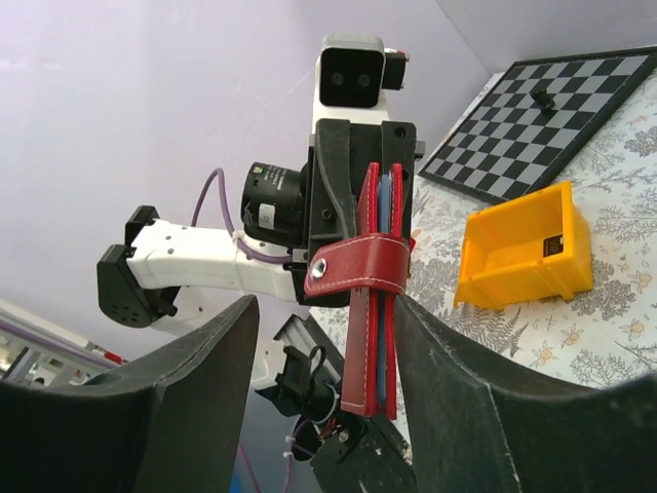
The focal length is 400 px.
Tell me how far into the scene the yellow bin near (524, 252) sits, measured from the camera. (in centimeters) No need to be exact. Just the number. 57
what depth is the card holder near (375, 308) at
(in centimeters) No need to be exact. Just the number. 15
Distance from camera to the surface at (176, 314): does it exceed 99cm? No
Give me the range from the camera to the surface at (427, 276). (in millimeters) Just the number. 697
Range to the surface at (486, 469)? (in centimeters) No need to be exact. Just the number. 7
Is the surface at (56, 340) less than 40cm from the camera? No
